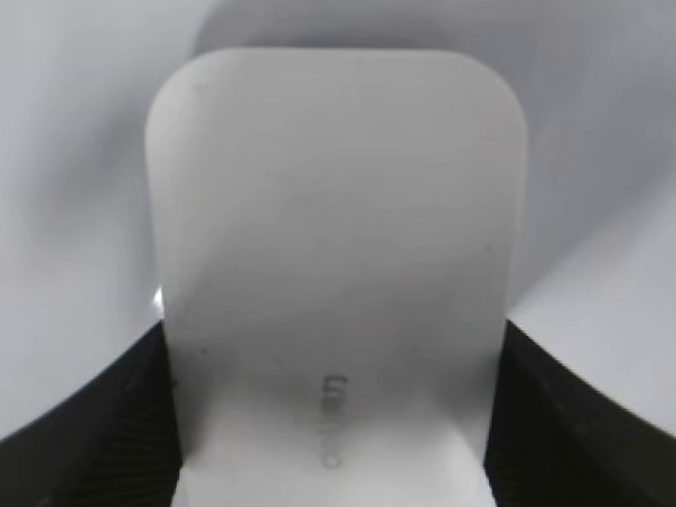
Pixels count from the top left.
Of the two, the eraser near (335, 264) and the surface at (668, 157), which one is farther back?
The surface at (668, 157)
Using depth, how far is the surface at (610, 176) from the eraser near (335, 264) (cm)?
Approximately 7.0 centimeters
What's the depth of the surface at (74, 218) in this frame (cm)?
Approximately 11.8 centimeters
